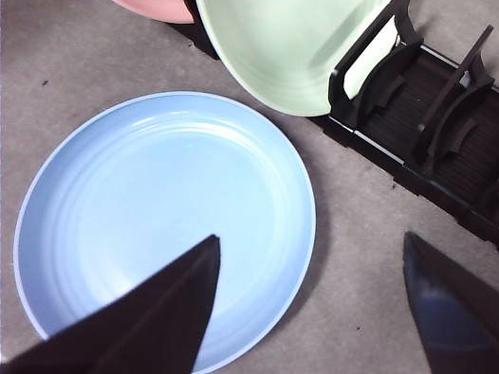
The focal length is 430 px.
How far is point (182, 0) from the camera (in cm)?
33.3
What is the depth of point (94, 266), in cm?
29.7
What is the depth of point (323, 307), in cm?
29.6
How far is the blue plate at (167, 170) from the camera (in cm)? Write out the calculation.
True size ≈ 19.8 cm
Edges: (28, 194), (309, 256)
Size in pixels = √((309 − 28)² + (256 − 194)²) = 288 px
Distance from the camera = focal length × true size / size in pixels = 430 × 19.8 / 288 = 29.6 cm
